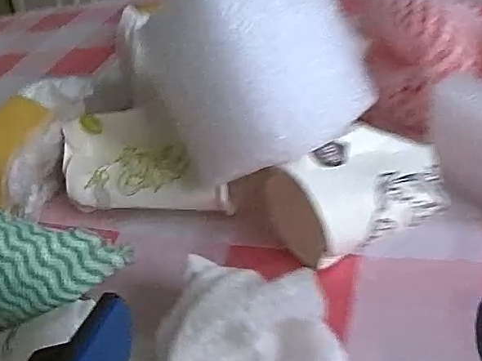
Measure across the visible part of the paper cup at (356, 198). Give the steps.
Real size ~ 3.9 cm
Opposite edges: (330, 145), (376, 239)
Apparent size = sqrt((376 - 330)**2 + (239 - 145)**2) = 105 px
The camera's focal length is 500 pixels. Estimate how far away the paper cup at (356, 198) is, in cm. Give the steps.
Depth = focal length * real size / apparent size = 500 * 3.9 / 105 = 18.6 cm
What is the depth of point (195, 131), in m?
0.184
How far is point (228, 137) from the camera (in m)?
0.177
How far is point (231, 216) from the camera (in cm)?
24.0
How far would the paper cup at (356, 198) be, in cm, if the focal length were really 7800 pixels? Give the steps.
Depth = focal length * real size / apparent size = 7800 * 3.9 / 105 = 289.7 cm
